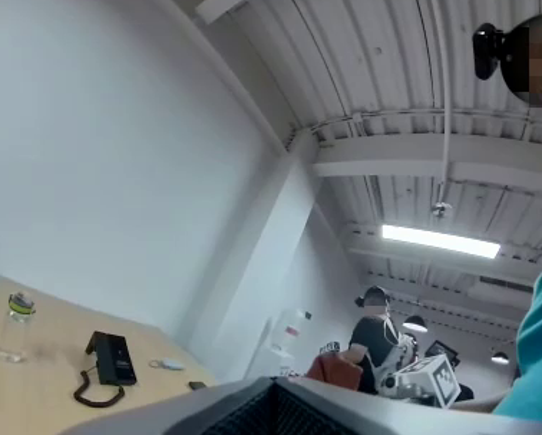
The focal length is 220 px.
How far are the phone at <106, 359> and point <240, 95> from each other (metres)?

1.84 m

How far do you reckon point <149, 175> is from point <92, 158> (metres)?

0.34 m

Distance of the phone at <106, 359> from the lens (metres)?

0.44 m

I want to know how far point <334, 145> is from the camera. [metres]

2.15 m

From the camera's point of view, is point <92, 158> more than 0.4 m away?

Yes

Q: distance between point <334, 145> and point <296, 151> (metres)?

0.43 m

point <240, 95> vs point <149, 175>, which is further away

Point <240, 95>

